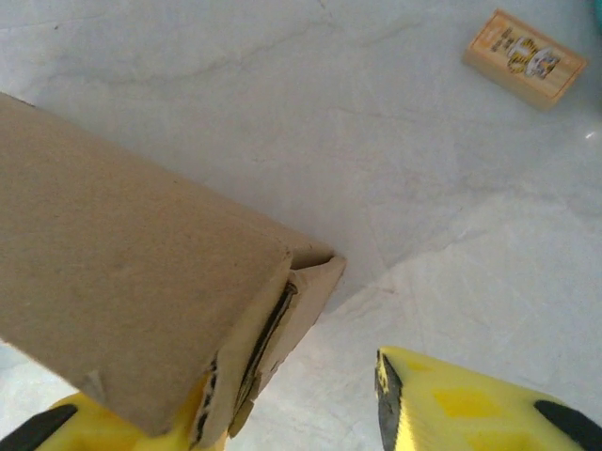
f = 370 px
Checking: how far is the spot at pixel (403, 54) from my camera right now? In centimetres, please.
23.9cm

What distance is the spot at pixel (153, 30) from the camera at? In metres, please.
0.279m

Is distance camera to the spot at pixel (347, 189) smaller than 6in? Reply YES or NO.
NO

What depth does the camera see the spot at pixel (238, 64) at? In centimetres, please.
26.4cm

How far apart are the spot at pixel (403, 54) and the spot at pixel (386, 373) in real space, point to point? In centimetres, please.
22.0cm

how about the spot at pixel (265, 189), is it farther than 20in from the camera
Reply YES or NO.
NO

